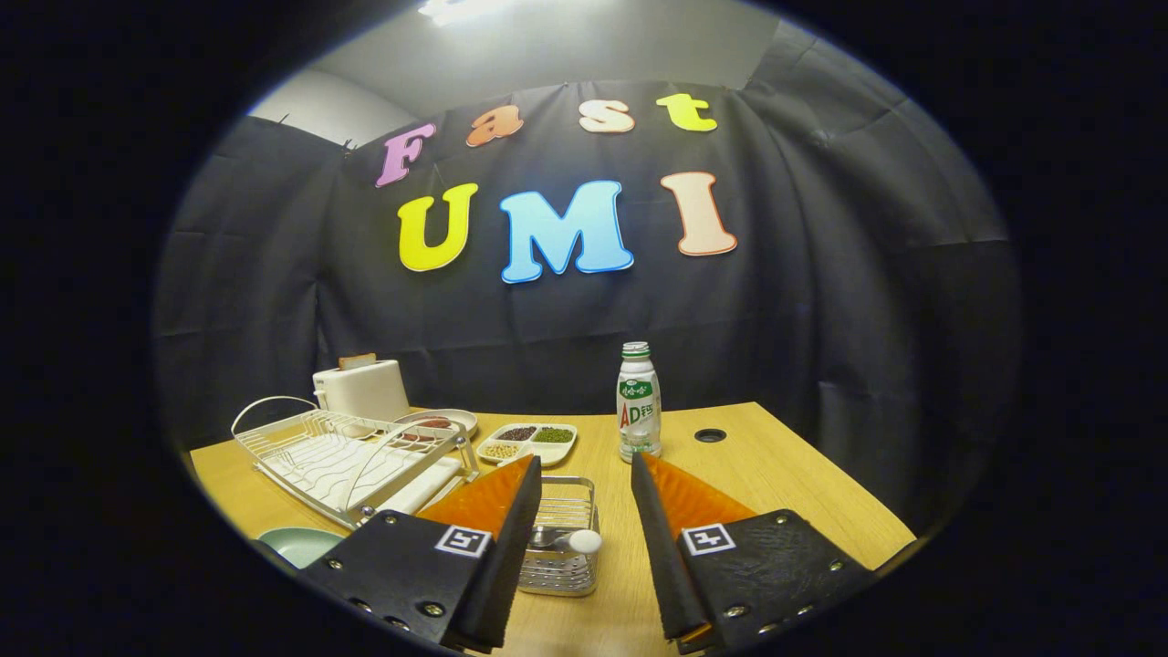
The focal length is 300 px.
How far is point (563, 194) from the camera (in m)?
0.73
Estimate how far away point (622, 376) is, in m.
0.39
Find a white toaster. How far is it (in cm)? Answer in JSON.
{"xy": [362, 388], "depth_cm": 47.8}
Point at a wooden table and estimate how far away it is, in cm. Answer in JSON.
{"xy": [803, 493], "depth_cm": 24.1}
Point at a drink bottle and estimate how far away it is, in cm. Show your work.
Position in the image: (639, 401)
Edges: (616, 402), (660, 401)
Size in the image = sqrt((660 - 616)^2 + (402 - 401)^2) = 44 px
Actual size: about 6.0 cm
Distance from the camera = focal length * actual size / size in the image = 300 * 6.0 / 44 = 40.9 cm
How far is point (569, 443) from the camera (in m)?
0.46
